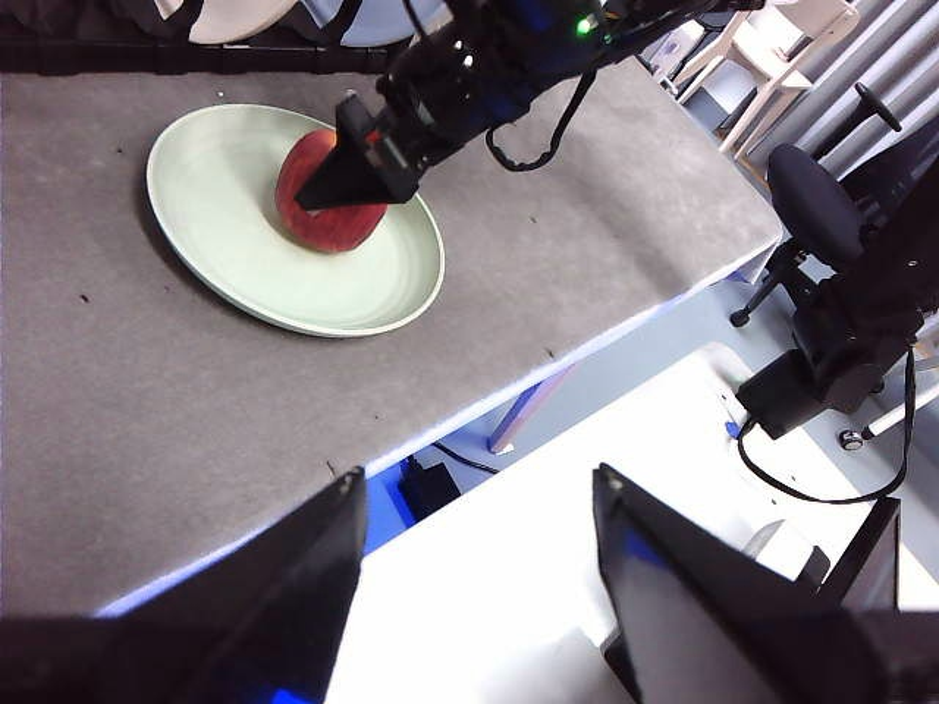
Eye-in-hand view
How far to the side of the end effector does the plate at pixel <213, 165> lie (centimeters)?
18.0 cm left

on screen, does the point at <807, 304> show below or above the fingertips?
above

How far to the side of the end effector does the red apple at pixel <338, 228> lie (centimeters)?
9.3 cm left

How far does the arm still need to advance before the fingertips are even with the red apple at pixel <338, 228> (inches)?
about 12.8 in

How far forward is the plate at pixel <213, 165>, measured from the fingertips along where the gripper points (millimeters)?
about 358 mm

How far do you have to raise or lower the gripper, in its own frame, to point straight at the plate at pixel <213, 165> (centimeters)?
3.2 cm up

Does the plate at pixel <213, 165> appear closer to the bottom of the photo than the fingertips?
no

